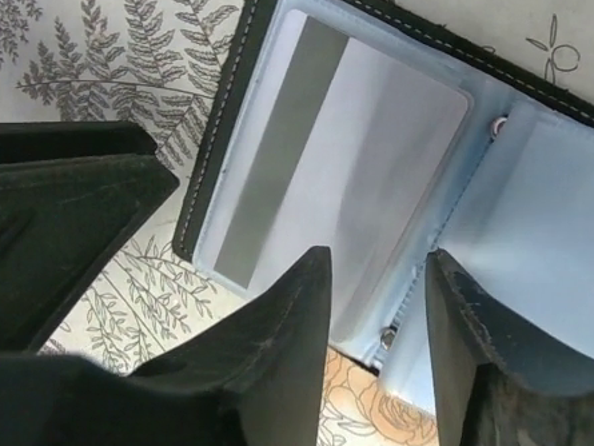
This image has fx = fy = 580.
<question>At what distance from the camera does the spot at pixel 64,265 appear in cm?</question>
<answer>about 16.4 cm</answer>
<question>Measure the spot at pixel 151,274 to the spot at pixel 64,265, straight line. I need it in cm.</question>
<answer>about 5.7 cm</answer>
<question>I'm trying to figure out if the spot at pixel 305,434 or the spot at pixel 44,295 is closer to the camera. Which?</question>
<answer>the spot at pixel 305,434</answer>
